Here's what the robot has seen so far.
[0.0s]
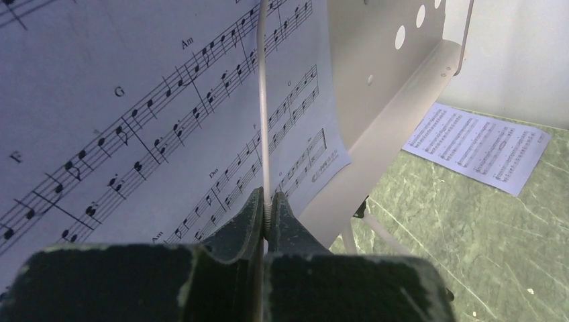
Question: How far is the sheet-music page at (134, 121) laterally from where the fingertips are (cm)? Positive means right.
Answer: -5.7

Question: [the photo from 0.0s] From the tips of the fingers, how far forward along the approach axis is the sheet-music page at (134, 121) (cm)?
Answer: 0.9

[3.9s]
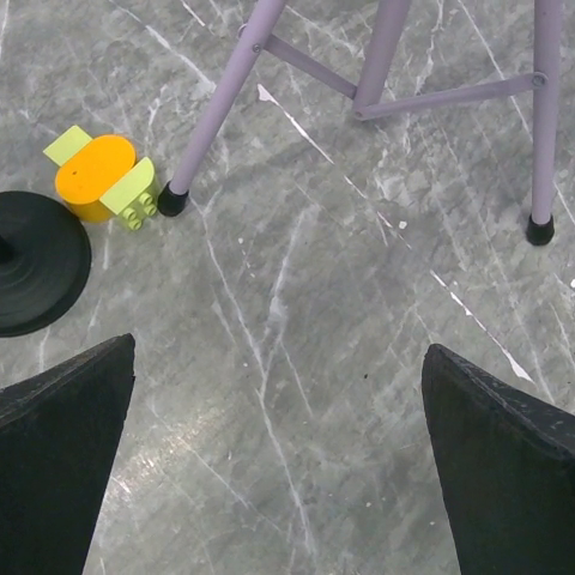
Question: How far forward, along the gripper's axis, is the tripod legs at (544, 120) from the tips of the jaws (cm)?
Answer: 19.9

